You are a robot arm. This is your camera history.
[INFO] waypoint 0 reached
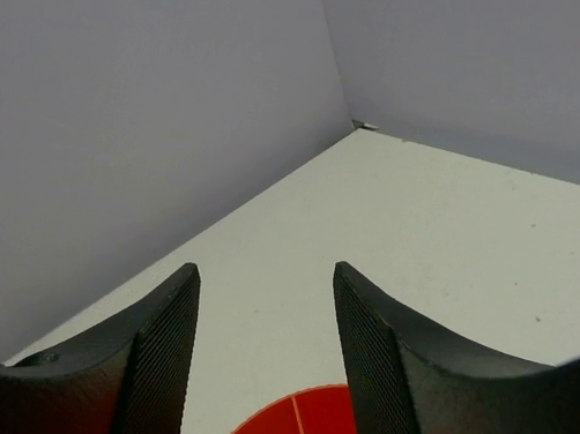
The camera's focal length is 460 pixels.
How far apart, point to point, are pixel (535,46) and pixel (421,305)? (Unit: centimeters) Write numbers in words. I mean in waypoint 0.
twenty-seven centimetres
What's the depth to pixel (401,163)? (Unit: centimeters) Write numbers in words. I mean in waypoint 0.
fifty-eight centimetres
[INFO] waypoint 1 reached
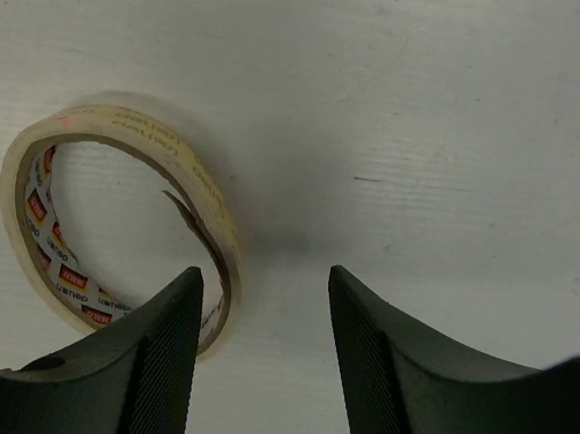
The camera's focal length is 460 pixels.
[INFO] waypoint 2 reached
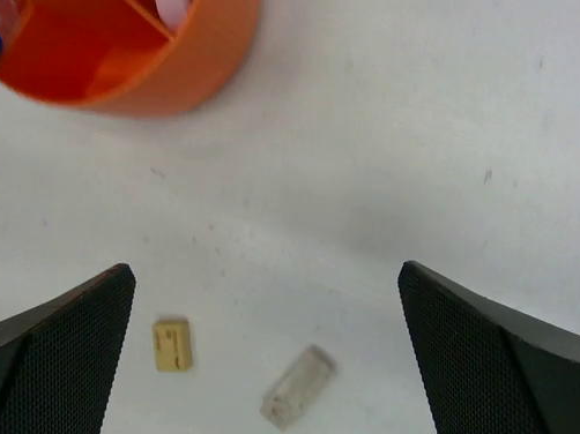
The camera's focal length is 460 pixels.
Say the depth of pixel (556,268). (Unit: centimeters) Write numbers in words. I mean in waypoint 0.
thirty-eight centimetres
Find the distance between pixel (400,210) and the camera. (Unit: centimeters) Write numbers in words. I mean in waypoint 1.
seventeen centimetres
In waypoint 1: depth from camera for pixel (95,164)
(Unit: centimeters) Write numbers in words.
sixteen centimetres
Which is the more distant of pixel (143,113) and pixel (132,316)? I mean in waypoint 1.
pixel (143,113)
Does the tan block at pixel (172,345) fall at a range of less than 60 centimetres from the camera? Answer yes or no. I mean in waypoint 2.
yes
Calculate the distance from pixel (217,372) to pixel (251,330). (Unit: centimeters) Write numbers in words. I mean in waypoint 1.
three centimetres
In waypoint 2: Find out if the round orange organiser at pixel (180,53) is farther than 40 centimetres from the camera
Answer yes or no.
no
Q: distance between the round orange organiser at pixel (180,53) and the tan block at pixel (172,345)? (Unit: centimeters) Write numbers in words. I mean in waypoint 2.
nineteen centimetres
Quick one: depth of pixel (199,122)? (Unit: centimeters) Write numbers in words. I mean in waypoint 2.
twenty-nine centimetres
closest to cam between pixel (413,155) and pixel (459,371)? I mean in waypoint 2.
pixel (459,371)
